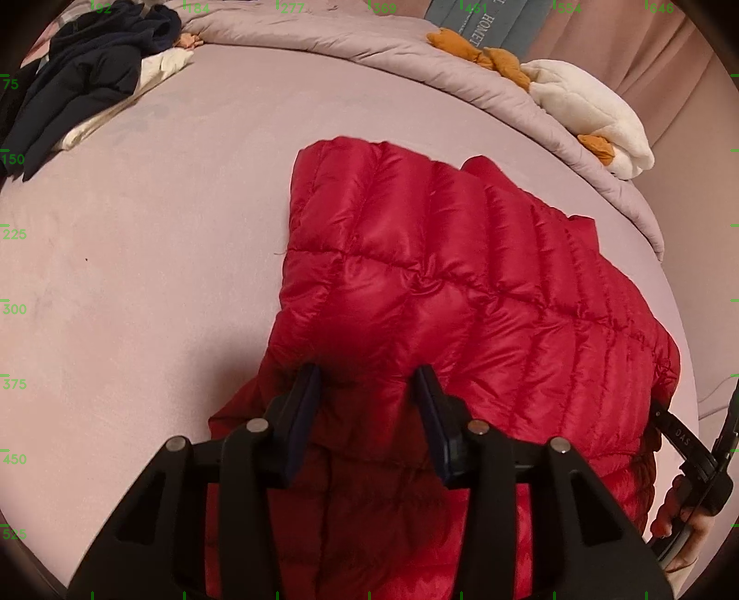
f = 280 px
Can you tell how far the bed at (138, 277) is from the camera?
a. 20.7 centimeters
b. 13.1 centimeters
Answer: b
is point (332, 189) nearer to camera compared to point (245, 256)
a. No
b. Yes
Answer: b
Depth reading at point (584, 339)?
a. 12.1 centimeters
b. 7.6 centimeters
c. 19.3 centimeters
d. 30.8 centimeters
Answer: a
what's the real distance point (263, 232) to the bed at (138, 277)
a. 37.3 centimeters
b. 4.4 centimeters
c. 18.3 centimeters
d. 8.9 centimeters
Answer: d
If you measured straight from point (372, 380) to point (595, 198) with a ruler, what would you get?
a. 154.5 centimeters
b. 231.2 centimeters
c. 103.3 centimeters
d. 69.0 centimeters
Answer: d
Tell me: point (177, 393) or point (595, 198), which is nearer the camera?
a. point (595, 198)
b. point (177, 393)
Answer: b
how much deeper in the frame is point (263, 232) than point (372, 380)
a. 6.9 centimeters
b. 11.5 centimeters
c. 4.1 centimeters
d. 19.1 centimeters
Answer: a
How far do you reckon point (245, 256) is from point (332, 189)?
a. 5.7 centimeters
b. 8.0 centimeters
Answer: b
